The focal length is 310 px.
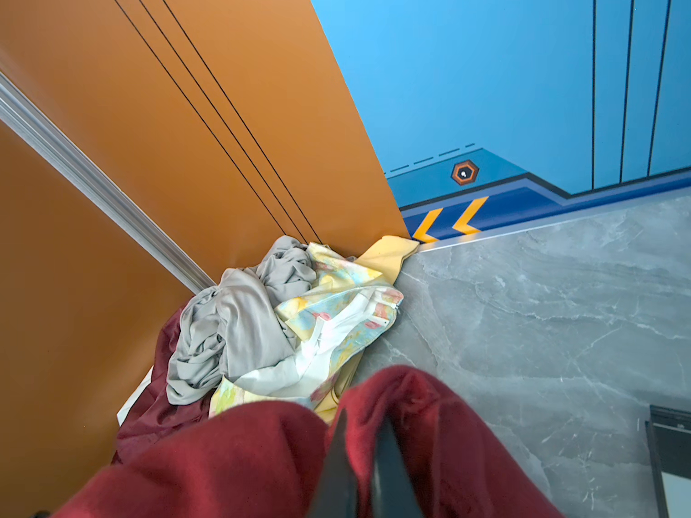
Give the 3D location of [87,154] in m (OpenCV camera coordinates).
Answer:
(-0.555, -0.213, 0.692)

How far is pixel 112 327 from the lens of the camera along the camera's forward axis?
725 mm

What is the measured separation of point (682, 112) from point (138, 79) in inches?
33.06

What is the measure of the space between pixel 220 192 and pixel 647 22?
2.400 feet

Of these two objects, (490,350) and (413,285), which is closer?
(490,350)

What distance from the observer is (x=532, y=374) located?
36.7 cm

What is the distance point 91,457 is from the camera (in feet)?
2.174

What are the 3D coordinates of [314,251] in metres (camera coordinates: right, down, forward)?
(-0.067, -0.016, 0.680)

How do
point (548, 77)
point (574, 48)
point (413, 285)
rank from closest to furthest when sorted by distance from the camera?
1. point (574, 48)
2. point (548, 77)
3. point (413, 285)

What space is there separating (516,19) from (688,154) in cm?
32.6

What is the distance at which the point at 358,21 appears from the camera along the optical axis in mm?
408

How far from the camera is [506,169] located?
496 millimetres

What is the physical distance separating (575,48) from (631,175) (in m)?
0.220

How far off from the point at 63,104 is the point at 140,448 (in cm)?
61.3

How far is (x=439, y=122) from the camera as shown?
1.546 feet

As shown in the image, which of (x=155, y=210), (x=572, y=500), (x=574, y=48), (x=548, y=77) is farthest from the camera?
(x=155, y=210)

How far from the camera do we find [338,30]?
1.380 feet

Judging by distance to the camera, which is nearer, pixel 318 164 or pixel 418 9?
pixel 418 9

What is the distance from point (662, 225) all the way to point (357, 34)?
497mm

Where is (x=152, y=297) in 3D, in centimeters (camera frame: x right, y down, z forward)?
(-47.9, 8.9, 80.3)

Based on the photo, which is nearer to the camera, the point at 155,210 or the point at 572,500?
the point at 572,500

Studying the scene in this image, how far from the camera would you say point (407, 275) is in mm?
576

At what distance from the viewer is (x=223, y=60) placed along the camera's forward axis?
0.487 meters
